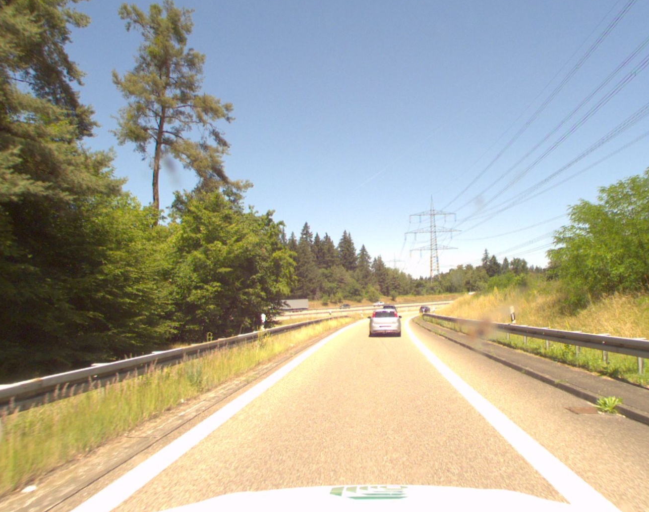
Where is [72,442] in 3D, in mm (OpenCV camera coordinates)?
(-2573, 1918, 5020)

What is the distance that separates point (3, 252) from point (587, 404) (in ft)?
39.1

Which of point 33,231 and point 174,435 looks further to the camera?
point 33,231

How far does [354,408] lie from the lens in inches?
282

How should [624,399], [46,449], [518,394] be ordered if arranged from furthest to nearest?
[518,394] → [624,399] → [46,449]

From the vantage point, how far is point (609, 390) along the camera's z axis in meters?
7.29

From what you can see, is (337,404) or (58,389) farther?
(337,404)

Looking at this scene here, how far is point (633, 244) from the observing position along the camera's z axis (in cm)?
1935

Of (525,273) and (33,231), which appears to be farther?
(525,273)

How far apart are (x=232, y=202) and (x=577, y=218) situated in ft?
58.2

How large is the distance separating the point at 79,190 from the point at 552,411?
10846mm

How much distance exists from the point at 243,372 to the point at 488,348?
837 cm

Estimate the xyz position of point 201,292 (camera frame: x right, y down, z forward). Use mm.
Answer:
(-4901, 1539, 20012)

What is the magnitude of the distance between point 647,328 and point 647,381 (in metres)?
6.00

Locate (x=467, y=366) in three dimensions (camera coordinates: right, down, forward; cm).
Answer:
(378, 283, 1203)

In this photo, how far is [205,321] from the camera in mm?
20689

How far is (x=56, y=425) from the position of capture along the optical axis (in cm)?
547

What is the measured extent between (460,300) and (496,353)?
44.6 meters

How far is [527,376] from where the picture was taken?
992cm

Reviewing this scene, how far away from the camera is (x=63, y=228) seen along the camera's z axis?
14.6 metres

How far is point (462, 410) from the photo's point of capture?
673 cm

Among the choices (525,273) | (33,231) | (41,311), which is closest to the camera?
(41,311)

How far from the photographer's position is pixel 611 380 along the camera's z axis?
26.3 feet
